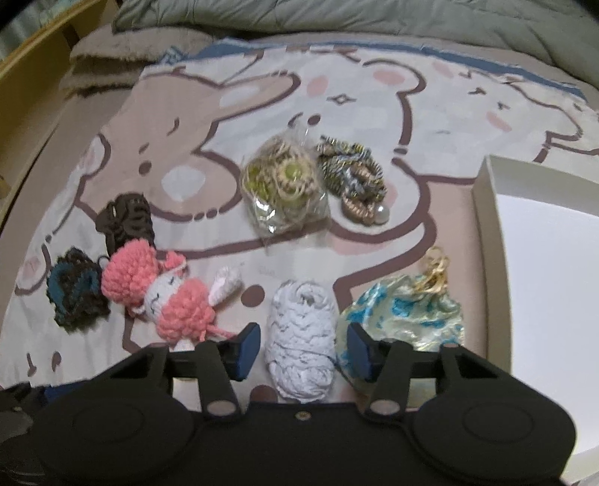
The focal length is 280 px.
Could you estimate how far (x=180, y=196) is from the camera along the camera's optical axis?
0.948 ft

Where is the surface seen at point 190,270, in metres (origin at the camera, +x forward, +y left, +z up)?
(0.246, 0.109, -0.010)

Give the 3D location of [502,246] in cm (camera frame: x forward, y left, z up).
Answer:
(16.2, -14.0, 0.9)

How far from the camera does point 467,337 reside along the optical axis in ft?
0.602

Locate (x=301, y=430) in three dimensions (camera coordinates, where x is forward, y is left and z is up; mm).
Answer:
(50, 1, -35)

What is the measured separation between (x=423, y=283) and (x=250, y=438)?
165 millimetres

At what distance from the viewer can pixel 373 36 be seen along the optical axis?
1.436ft

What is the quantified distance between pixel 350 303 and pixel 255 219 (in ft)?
0.361

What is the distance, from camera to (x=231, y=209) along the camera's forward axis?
26.7 centimetres

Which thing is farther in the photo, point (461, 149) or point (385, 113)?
point (385, 113)

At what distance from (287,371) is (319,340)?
0.028 metres

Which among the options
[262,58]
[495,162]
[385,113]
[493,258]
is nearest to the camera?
[493,258]

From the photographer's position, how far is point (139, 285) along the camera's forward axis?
7.93 inches

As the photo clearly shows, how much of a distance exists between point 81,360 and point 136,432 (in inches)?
10.89

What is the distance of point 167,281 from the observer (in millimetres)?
196

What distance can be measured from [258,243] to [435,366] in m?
0.192

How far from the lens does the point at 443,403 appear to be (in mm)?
53

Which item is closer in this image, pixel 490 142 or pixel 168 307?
pixel 168 307

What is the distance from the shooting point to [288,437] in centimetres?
4.8

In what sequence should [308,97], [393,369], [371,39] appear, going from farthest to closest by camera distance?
[371,39] → [308,97] → [393,369]

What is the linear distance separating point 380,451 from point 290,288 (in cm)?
14.6

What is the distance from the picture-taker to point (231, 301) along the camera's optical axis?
0.225 meters

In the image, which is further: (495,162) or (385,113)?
(385,113)
